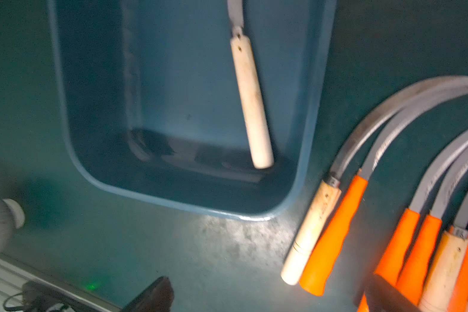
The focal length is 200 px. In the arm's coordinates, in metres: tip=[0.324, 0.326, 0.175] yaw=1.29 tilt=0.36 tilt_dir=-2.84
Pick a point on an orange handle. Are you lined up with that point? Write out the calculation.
Orange handle: at (318, 268)
Spot straight below the gripper: (287, 198)
Gap right in the picture ≈ 0.040 m
Gap up in the picture ≈ -0.074 m
Picture right, in the arm's axes = (cos(yaw), sin(yaw)) = (cos(1.29), sin(1.29)) = (0.277, 0.961)
Picture up, in the arm's axes = (-sin(yaw), cos(yaw)) = (-0.961, 0.277)
Move = gap right × picture right + gap up × picture up = 0.040 × (0.277, 0.961) + (-0.074) × (-0.961, 0.277) = (0.082, 0.018) m
Target = tip + move = (0.324, 0.326) + (0.082, 0.018) = (0.406, 0.344) m
Distance to move = √(0.082² + 0.018²) = 0.084 m
Lined up (within 0.02 m)? 0.084 ≥ 0.02, so no
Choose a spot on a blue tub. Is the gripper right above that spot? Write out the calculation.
Blue tub: at (155, 130)
Spot straight below the gripper: (287, 198)
Gap right in the picture ≈ -0.172 m
Gap up in the picture ≈ 0.075 m
Picture right, in the arm's axes = (cos(yaw), sin(yaw)) = (cos(1.29), sin(1.29)) = (0.277, 0.961)
Picture up, in the arm's axes = (-sin(yaw), cos(yaw)) = (-0.961, 0.277)
Move = gap right × picture right + gap up × picture up = -0.172 × (0.277, 0.961) + 0.075 × (-0.961, 0.277) = (-0.120, -0.145) m
Target = tip + move = (0.324, 0.326) + (-0.120, -0.145) = (0.204, 0.181) m
Distance to move = √((-0.120)² + (-0.145)²) = 0.188 m
Lined up (within 0.02 m)? 0.188 ≥ 0.02, so no
